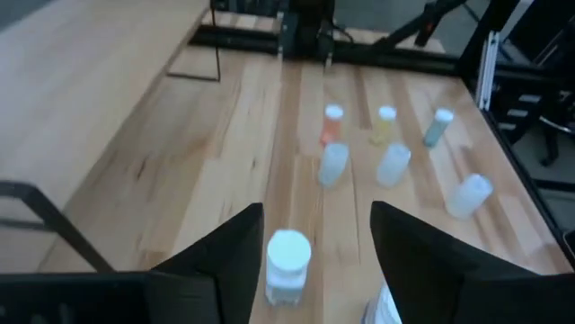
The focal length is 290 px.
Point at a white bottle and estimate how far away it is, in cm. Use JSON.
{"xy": [288, 246], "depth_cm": 26.0}
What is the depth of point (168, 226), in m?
0.35
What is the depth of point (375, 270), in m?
0.34
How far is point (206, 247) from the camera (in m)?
0.07
